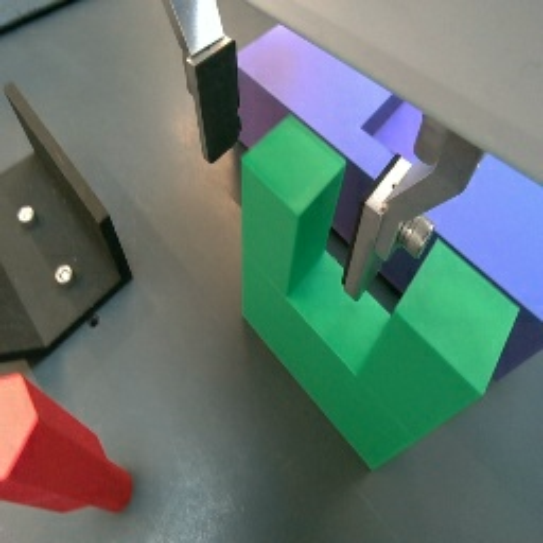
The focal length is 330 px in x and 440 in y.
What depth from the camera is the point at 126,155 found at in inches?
10.35

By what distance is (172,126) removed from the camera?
280 mm

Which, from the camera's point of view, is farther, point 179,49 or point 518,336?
point 179,49

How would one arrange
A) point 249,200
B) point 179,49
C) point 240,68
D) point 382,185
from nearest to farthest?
point 382,185
point 249,200
point 240,68
point 179,49

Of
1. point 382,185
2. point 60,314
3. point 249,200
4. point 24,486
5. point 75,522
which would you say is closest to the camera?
point 24,486

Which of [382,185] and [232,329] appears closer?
[382,185]

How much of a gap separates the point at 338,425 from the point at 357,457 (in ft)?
0.05

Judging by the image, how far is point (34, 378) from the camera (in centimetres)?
18.7

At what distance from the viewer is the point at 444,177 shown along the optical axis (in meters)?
0.09

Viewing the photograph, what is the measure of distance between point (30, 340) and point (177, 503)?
10.7 centimetres

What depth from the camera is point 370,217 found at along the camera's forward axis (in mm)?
110

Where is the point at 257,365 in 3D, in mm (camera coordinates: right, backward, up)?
(-5, -197, -42)

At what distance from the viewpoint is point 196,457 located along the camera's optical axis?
174mm

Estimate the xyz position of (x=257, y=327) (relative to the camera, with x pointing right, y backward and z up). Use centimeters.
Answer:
(-0.5, -20.0, -2.6)

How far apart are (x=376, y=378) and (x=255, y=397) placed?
0.08 m

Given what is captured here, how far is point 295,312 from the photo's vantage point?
0.508 feet

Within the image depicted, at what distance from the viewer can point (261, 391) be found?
191 millimetres

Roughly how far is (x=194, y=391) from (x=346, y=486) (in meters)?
0.09

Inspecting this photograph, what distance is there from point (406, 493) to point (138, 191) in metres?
0.23

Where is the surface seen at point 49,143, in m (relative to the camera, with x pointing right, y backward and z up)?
(-0.129, -0.197, 0.058)

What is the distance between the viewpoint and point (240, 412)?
0.18 meters

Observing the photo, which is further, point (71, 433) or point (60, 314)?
point (60, 314)

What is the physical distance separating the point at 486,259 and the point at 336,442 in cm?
10.7
